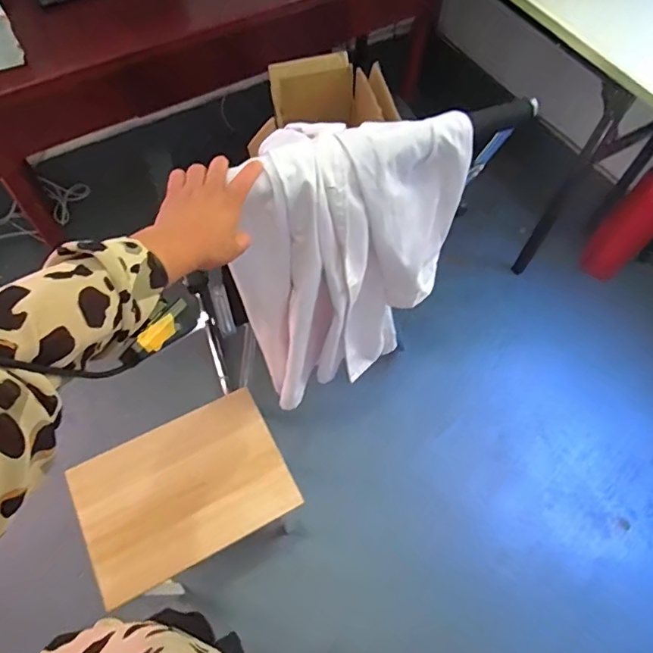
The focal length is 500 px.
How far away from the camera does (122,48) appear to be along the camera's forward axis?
917mm

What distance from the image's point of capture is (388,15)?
1190 mm

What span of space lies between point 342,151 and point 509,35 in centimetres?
93.9

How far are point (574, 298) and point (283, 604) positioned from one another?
4.232 ft

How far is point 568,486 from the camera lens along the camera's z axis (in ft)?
4.170

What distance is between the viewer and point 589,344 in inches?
62.53

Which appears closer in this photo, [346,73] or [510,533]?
[346,73]

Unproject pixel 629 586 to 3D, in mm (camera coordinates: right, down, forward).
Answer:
(689, 592, 1134)

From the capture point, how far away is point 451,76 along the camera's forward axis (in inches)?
54.62

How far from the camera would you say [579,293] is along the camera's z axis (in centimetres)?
166.3

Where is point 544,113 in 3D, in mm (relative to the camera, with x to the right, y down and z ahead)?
(533, -522, 1220)

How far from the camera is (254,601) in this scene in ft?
3.799

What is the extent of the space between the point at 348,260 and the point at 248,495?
440 millimetres

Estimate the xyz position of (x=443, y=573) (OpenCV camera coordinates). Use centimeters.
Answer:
(27.5, 58.2, 117.2)

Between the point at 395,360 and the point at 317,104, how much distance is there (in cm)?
72.5

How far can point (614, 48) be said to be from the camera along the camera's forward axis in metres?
1.107

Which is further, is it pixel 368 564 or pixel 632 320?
pixel 632 320

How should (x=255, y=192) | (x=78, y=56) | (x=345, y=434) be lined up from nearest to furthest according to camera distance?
(x=255, y=192) < (x=78, y=56) < (x=345, y=434)

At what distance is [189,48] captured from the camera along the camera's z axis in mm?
983

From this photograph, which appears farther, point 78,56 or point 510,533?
point 510,533

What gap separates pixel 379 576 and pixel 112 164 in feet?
4.923

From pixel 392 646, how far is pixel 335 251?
0.928 meters

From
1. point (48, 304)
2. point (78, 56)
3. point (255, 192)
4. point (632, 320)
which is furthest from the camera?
point (632, 320)
